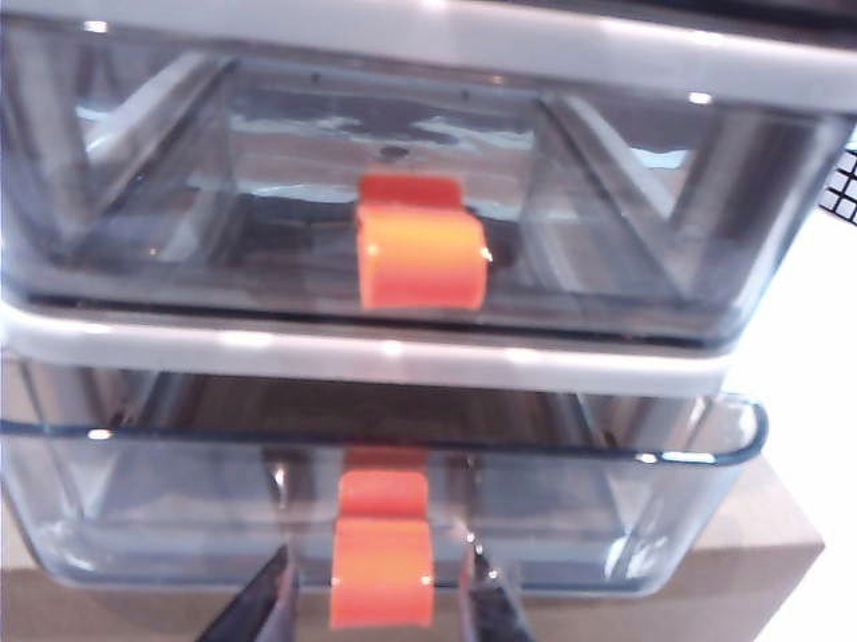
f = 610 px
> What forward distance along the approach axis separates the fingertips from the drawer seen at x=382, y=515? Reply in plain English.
The drawer seen at x=382, y=515 lies ahead of the gripper tips, along the gripper axis, by 1.7 centimetres.
